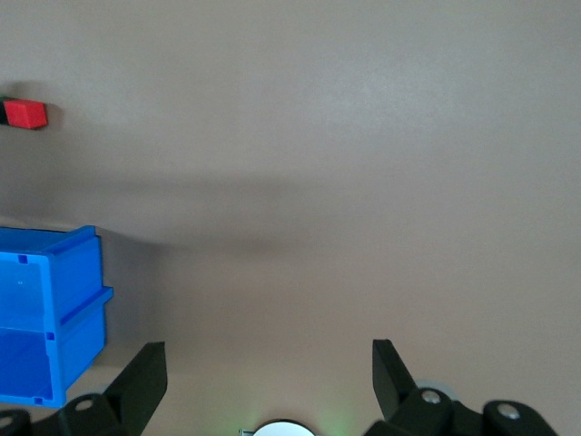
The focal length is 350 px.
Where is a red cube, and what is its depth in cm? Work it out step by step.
Position in the image: (27, 113)
Edge pixels: (25, 100), (25, 127)
Size in pixels = 127 − 100 = 27 px
Physical size ≈ 4.1 cm
Distance from the camera = focal length × physical size / size in pixels = 350 × 4.1 / 27 = 53.1 cm
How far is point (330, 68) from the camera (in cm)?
52.5
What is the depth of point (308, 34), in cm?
51.6
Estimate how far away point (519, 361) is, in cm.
61.6
